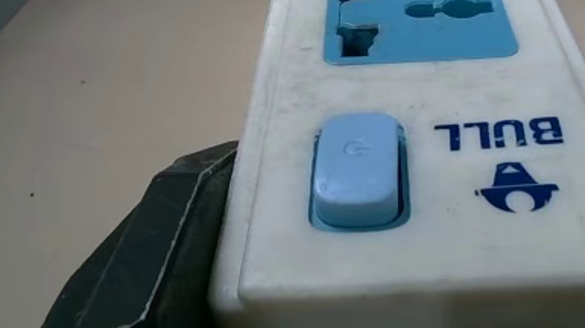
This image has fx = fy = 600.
At the same distance, could all of the blue switch be captured in a frame sized to just contain the white charger?
Yes

Would the centre of the photo get closer to the white charger if the white charger were nudged slightly rightward?
No

If an object sitting exactly at the photo's centre swapped places with the white charger, which way would the white charger move, right or left?
Left

